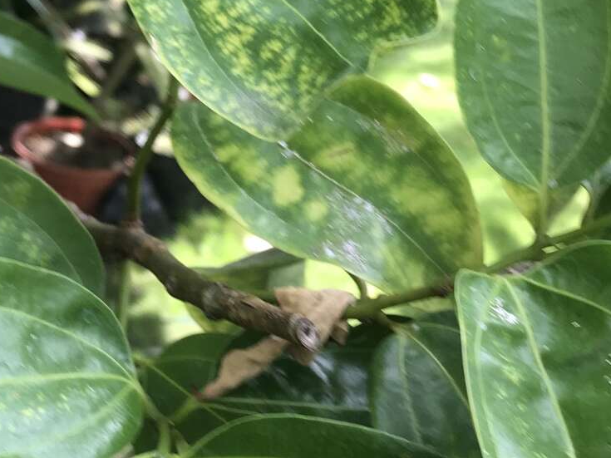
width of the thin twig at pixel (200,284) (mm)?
10
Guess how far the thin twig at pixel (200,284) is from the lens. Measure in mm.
506
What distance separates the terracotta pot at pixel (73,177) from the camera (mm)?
1343
